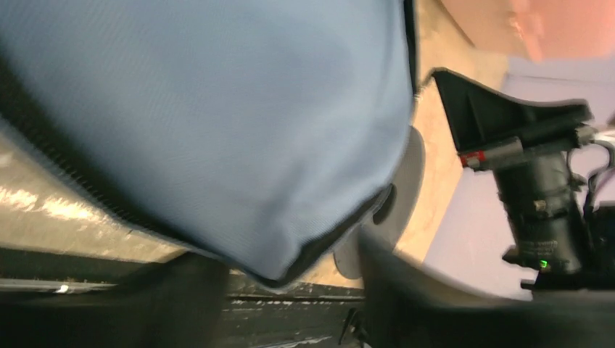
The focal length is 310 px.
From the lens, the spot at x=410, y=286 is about 8 centimeters away.
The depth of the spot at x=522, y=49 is 52 centimeters.
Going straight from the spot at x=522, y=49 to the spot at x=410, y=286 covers 60 centimeters.
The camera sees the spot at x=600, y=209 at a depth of 26 centimeters.
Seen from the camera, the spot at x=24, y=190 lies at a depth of 18 centimeters.
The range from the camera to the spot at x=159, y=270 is 9 centimeters.
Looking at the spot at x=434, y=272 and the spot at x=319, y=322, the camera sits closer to the spot at x=319, y=322.
